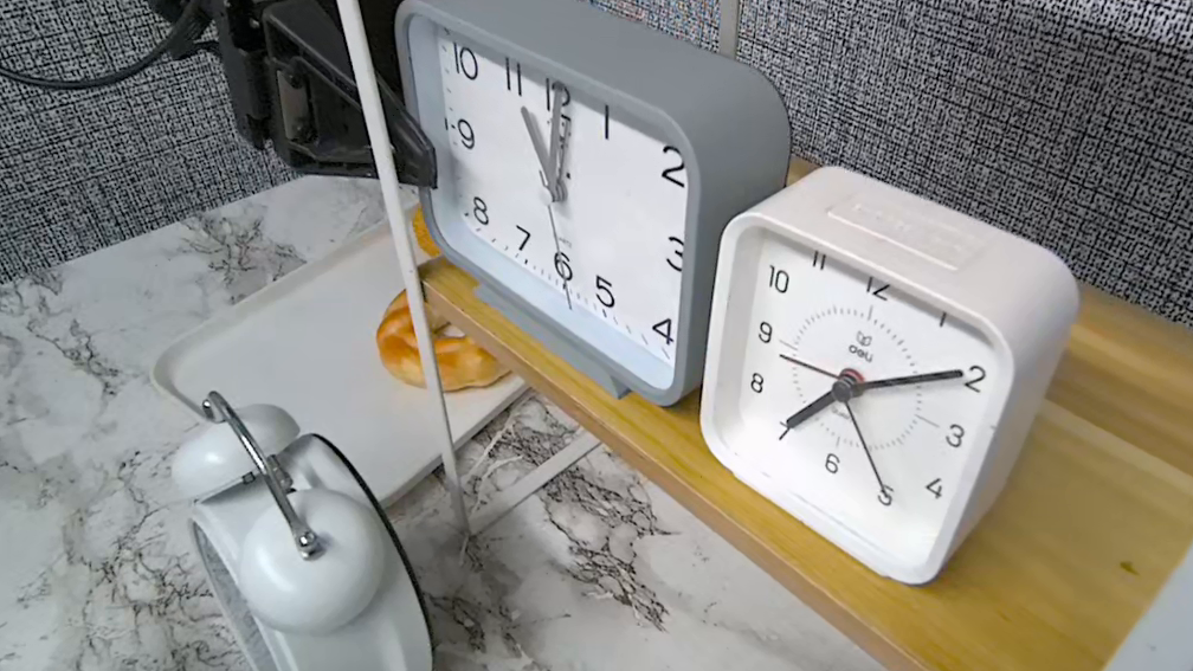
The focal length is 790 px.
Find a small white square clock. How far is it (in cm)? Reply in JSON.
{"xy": [894, 317], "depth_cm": 20.8}
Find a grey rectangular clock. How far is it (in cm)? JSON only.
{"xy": [610, 140], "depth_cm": 24.8}
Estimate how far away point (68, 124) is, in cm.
66.7
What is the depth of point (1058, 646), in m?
0.22
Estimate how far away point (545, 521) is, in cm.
46.3
